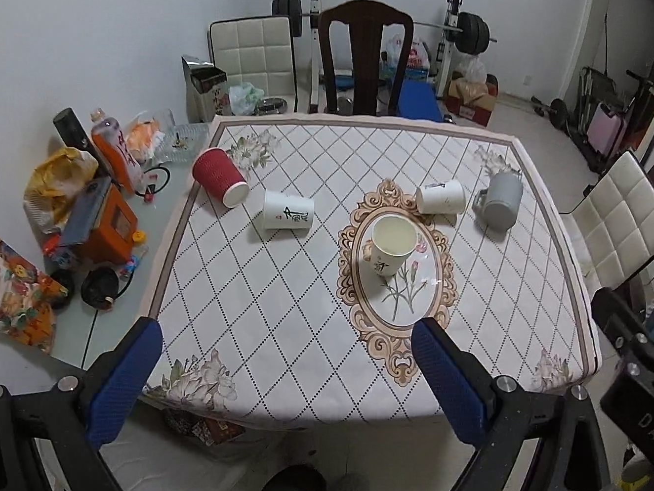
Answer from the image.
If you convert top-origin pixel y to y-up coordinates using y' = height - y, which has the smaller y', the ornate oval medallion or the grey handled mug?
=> The ornate oval medallion
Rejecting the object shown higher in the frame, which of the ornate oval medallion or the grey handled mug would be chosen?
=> The ornate oval medallion
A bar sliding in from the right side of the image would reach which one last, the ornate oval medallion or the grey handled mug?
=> The ornate oval medallion
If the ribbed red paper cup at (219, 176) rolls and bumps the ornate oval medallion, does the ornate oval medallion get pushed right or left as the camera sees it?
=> Right
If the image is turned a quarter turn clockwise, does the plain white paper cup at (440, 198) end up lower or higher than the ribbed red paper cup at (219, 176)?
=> Lower
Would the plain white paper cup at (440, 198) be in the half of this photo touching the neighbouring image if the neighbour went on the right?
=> Yes
